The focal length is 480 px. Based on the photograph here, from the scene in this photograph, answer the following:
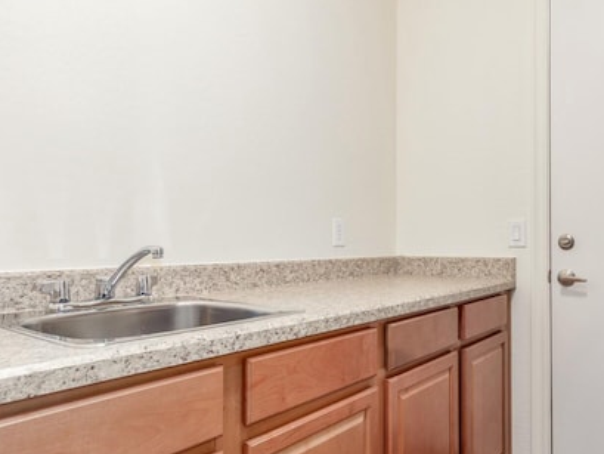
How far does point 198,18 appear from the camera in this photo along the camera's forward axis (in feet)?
5.27

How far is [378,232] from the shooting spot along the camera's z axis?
228cm

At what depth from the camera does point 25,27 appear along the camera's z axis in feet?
4.10

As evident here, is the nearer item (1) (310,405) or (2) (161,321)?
(1) (310,405)

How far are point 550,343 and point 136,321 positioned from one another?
63.0 inches

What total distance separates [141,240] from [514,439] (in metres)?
1.71

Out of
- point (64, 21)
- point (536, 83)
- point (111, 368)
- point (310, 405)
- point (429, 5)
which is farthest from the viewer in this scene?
point (429, 5)

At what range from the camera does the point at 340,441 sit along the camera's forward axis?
111 cm

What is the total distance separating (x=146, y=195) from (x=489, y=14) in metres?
1.70

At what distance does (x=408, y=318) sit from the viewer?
134 cm

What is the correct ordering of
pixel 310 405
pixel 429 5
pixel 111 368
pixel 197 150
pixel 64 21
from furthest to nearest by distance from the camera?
pixel 429 5
pixel 197 150
pixel 64 21
pixel 310 405
pixel 111 368

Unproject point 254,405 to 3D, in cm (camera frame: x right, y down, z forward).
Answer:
(-9, 34, 92)

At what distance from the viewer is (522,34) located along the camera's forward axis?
6.52ft

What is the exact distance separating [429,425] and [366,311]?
1.71 ft

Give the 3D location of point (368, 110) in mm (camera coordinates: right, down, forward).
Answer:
(324, -559, 2261)

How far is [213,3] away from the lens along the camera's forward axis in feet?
5.40

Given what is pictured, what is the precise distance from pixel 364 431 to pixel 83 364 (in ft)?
2.46

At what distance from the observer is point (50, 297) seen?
1.24 m

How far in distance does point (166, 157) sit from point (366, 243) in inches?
41.3

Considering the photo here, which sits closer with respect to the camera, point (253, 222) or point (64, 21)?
point (64, 21)

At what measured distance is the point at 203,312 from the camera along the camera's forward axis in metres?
1.40

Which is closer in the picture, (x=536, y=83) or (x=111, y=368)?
(x=111, y=368)

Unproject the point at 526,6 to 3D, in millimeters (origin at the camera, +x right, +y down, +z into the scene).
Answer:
(976, -955, 1974)
